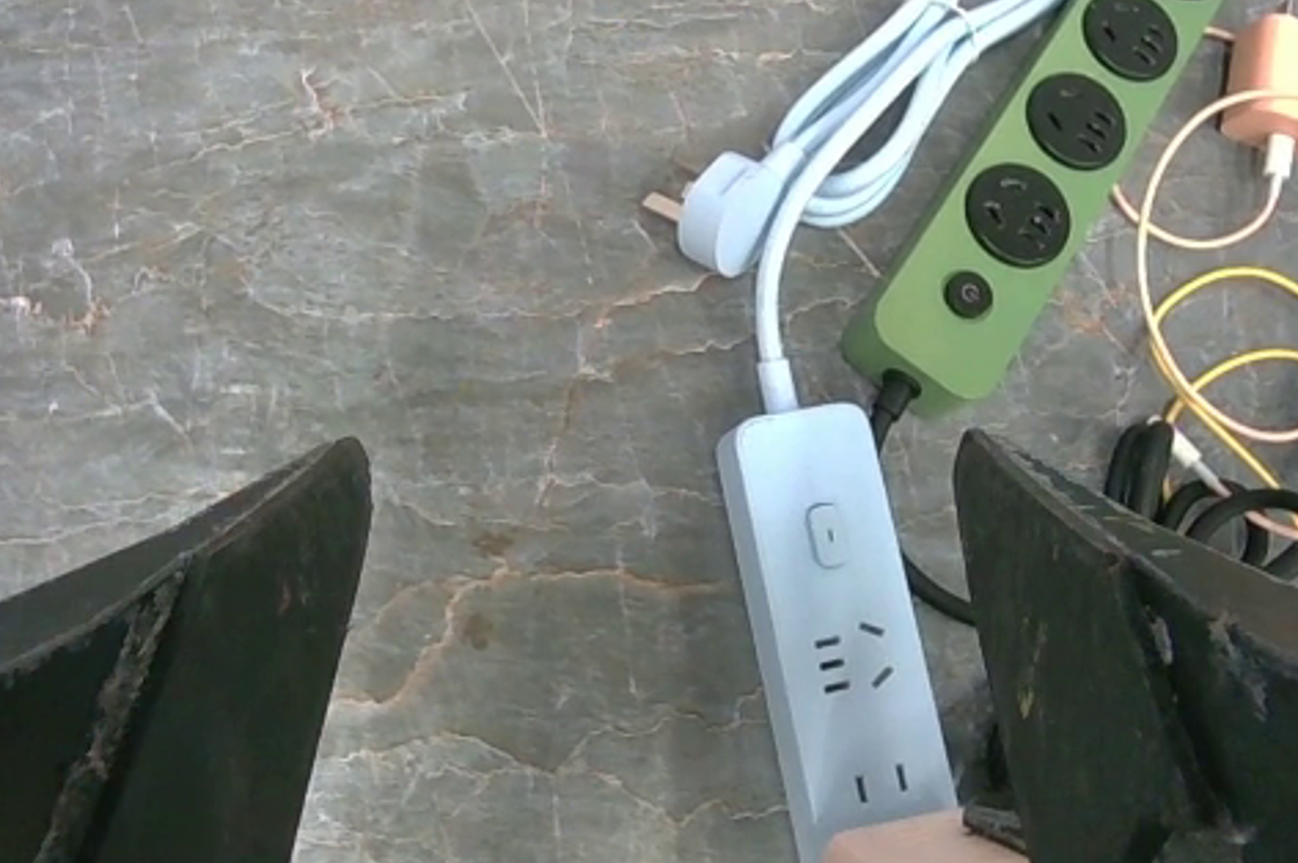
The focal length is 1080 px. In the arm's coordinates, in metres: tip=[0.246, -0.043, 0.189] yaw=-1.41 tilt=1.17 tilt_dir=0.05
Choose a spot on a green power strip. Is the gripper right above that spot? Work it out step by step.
Green power strip: at (947, 320)
Going straight down, the gripper lands at: (515, 554)
Offset right in the picture ≈ 0.129 m
Offset up in the picture ≈ 0.072 m
Picture right, in the arm's axes = (cos(yaw), sin(yaw)) = (cos(-1.41), sin(-1.41)) = (0.160, -0.987)
Picture up, in the arm's axes = (-sin(yaw), cos(yaw)) = (0.987, 0.160)
Move = offset right × picture right + offset up × picture up = 0.129 × (0.160, -0.987) + 0.072 × (0.987, 0.160) = (0.092, -0.116) m
Target = tip + move = (0.246, -0.043) + (0.092, -0.116) = (0.338, -0.159) m
Distance to move = √(0.092² + (-0.116)²) = 0.148 m
Lined up (within 0.02 m)? 0.148 ≥ 0.02, so no
